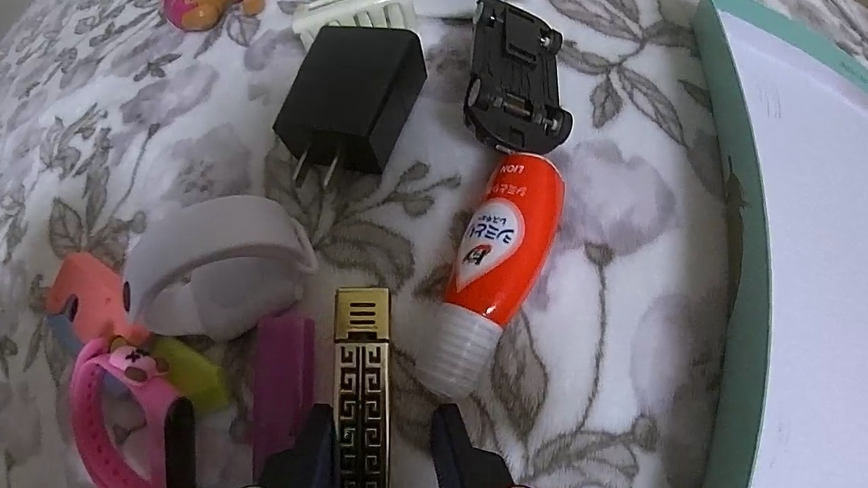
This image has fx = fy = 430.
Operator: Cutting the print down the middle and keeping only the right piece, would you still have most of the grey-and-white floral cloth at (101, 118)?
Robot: no
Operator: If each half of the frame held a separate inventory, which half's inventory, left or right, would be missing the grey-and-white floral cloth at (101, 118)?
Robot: right
